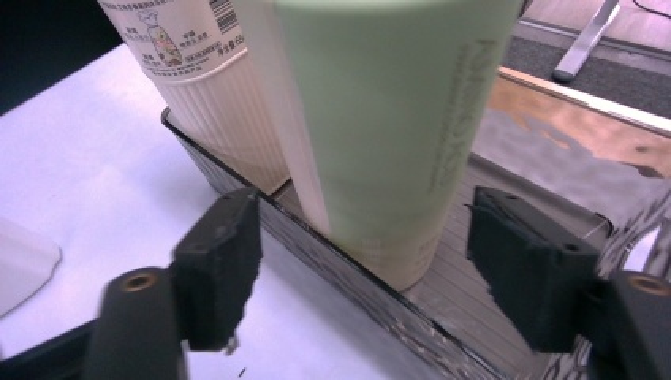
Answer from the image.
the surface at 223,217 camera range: 3 inches
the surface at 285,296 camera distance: 9 inches
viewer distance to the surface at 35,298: 9 inches
